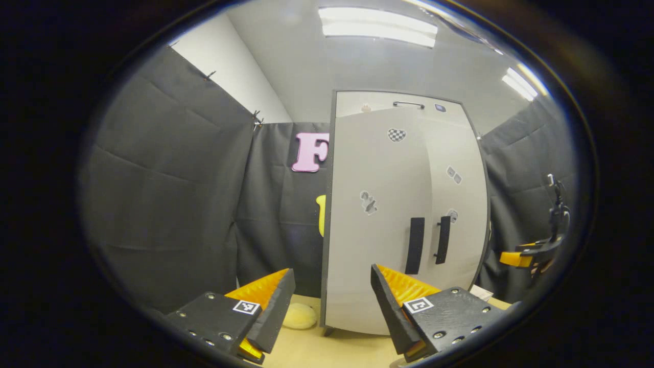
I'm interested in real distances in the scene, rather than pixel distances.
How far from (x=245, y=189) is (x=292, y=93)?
7.644 feet

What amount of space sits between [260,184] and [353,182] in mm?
789

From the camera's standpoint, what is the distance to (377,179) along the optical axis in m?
0.39

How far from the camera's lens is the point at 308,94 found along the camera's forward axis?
2.40m

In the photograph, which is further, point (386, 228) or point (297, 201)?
point (297, 201)

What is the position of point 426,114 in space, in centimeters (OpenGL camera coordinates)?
(36.4, 30.2, -46.1)

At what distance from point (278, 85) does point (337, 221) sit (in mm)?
2804

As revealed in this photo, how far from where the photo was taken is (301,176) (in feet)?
3.50

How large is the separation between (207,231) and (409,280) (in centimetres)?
93.2

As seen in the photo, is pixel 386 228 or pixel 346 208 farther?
pixel 346 208

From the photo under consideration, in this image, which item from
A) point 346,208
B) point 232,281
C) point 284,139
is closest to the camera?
point 346,208

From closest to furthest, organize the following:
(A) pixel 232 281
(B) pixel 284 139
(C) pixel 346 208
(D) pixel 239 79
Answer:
(C) pixel 346 208 < (A) pixel 232 281 < (B) pixel 284 139 < (D) pixel 239 79

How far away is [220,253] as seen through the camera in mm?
717

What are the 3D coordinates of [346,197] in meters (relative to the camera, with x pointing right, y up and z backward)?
(0.050, -0.029, -0.434)

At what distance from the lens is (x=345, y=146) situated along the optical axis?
0.46m

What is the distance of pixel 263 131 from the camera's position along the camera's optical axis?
1203 millimetres

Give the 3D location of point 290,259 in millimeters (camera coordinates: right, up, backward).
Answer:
(-219, -488, -866)

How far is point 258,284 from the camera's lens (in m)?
0.10

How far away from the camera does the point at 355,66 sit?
166.0 cm

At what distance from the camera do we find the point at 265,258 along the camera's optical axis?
855 millimetres

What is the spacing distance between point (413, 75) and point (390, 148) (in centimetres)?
238.8

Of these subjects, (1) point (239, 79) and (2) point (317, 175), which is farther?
(1) point (239, 79)

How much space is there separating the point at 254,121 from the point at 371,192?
1293mm
